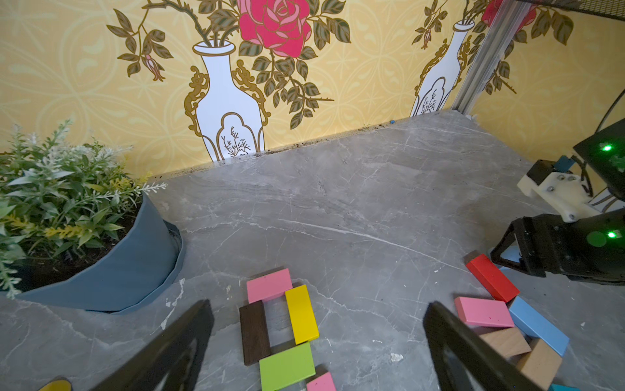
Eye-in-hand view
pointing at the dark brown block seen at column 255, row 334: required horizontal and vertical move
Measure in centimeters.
left by 7.2, down by 17.9
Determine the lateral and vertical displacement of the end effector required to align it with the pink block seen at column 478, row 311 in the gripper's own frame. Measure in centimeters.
right by 21.3, down by 17.3
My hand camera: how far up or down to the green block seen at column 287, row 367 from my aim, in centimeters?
down by 19.1
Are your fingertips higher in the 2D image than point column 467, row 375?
yes
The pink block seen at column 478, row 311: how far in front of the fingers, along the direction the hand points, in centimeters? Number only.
12.2
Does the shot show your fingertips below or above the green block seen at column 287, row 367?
above
